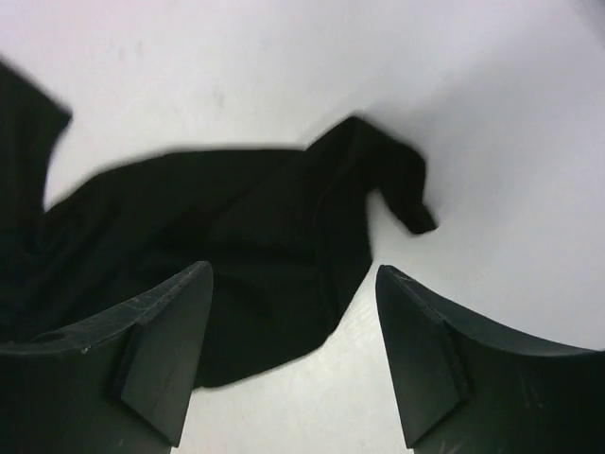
The fabric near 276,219 lies ahead of the gripper tips, along the gripper axis, by 0.116 m.
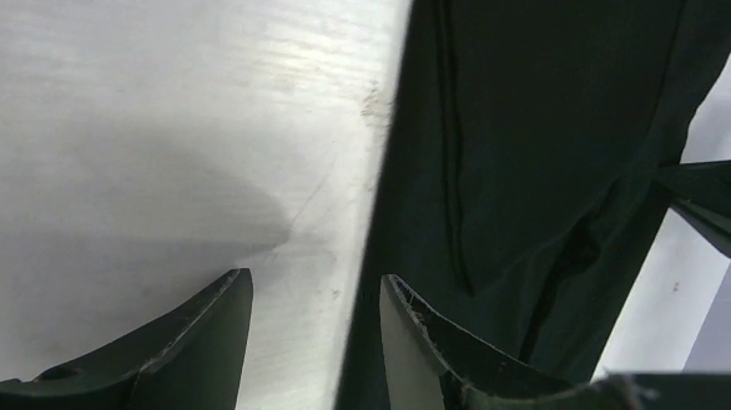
The black cloth near 569,47 lies ahead of the gripper tips, along the gripper axis, by 0.119 m.
